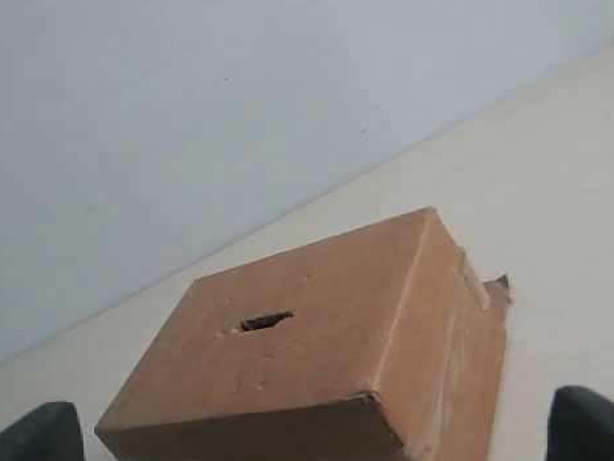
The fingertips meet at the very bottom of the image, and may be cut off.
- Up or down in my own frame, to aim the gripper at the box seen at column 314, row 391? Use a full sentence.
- To aim directly at the box seen at column 314, row 391, the end effector must shift, in its own frame, down.
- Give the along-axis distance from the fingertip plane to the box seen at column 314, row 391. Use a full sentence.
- Only counting the approach direction, the box is forward of the fingertip plane by 5.5 inches.
